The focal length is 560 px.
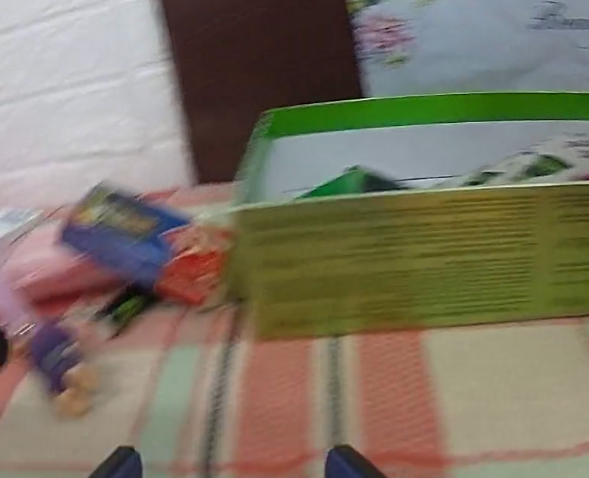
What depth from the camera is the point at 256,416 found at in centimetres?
21.2

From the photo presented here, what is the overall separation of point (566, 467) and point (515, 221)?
0.341ft

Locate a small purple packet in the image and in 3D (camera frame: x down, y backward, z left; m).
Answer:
(55, 354), at (0.051, -0.239, 0.109)

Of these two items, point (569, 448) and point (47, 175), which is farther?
point (47, 175)

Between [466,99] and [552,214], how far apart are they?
0.663 ft

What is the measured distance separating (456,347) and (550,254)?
0.060m

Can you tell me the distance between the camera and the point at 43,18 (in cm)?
48.4

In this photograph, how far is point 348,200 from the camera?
0.228 m

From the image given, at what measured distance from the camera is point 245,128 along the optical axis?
0.497 m

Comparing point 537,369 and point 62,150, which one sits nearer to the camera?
point 537,369

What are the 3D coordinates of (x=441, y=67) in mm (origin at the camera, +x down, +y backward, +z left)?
(-147, -453, -124)

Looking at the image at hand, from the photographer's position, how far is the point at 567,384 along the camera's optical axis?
0.208 metres

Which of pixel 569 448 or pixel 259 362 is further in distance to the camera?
pixel 259 362

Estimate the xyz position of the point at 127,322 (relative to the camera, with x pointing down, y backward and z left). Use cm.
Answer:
(4.4, -29.1, 8.9)

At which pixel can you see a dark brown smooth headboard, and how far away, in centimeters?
(249,32), 46.4 centimeters

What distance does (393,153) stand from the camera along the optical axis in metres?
0.421

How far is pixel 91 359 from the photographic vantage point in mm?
264

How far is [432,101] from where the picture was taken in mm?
406

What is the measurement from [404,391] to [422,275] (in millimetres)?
53

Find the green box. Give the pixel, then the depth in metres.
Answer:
(492, 253), 0.236 metres

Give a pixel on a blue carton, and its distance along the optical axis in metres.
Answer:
[124,233], 0.287 metres
